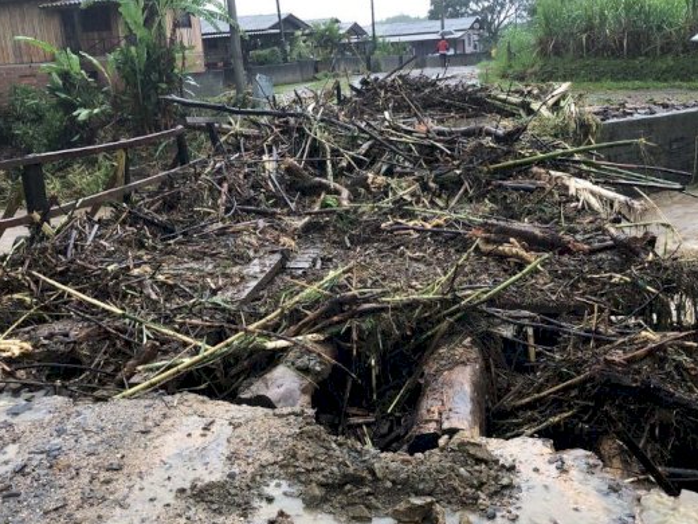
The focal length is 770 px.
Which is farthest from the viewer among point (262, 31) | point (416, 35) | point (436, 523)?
point (416, 35)

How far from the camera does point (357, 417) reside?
12.3 ft

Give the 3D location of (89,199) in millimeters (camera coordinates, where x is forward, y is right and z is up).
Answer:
(5810, -1936, 465)

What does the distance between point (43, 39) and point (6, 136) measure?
28.2 ft

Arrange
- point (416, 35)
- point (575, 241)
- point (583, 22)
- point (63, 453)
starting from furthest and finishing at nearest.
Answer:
point (416, 35) > point (583, 22) > point (575, 241) > point (63, 453)

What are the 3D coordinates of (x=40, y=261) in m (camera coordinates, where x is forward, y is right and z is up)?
(4.85, -1.92, 0.00)

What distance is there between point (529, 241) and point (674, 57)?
1707cm

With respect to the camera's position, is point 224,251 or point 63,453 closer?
point 63,453

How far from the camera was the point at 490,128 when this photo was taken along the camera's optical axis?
7.39m

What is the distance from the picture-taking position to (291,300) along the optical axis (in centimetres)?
404

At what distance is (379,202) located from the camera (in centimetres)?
612

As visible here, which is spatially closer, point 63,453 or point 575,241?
point 63,453

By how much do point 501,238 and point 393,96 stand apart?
16.4 ft

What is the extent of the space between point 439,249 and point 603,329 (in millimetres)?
1456

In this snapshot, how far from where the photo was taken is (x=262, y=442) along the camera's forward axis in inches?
117

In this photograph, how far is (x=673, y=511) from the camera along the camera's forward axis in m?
2.58

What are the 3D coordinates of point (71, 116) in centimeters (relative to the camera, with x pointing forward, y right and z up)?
(1695, -602, 317)

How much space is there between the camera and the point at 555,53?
21.6 meters

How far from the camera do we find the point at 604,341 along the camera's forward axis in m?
3.81

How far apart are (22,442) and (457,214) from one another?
11.1 ft

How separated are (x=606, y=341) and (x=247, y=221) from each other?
3107 millimetres

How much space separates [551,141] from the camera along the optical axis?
7.58 meters

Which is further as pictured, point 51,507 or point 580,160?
point 580,160
